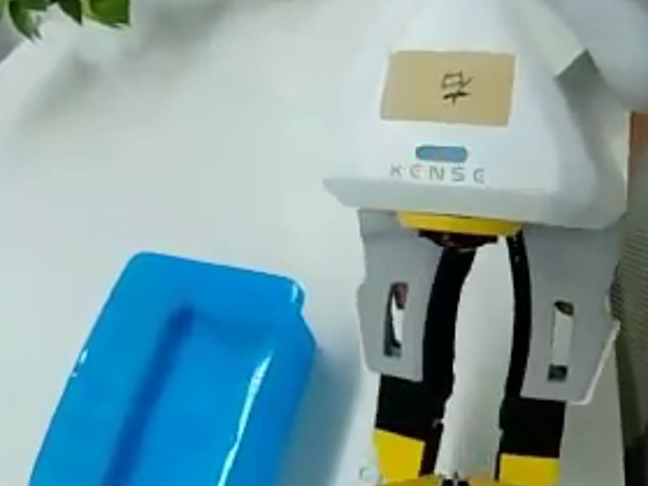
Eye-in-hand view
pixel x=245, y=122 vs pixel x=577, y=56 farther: Pixel x=245, y=122
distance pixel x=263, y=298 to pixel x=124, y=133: 331mm
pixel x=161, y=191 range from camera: 410mm
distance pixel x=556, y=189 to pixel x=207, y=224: 317mm
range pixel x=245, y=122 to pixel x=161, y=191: 99mm
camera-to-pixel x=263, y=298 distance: 264mm
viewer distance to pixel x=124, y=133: 494mm
